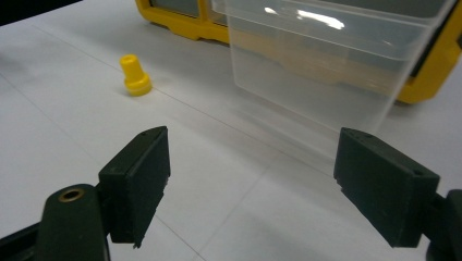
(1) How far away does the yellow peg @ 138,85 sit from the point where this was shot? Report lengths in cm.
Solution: 24.0
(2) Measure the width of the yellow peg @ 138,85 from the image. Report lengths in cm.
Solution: 1.9
